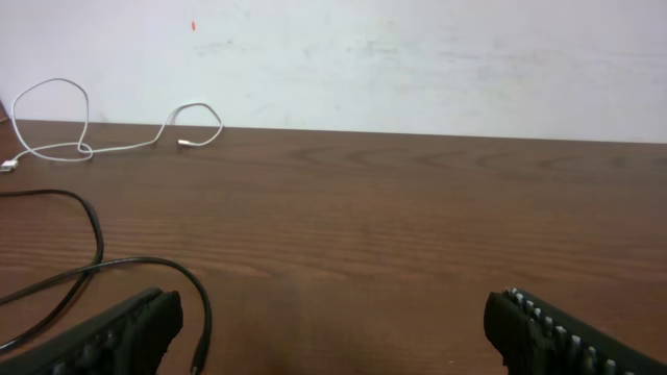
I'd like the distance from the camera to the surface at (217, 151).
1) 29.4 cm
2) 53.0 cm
2) 53.0 cm
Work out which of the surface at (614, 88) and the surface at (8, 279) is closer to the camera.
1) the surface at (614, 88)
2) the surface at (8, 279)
2) the surface at (8, 279)
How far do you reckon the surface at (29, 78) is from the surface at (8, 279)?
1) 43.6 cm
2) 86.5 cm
1) 43.6 cm
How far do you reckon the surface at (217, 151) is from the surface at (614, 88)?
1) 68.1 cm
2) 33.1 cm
1) 68.1 cm
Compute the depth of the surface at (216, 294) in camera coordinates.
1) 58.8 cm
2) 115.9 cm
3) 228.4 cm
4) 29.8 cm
4) 29.8 cm
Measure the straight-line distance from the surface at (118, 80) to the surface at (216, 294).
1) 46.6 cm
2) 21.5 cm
1) 46.6 cm
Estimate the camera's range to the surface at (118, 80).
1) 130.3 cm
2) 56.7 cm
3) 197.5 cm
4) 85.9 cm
2) 56.7 cm
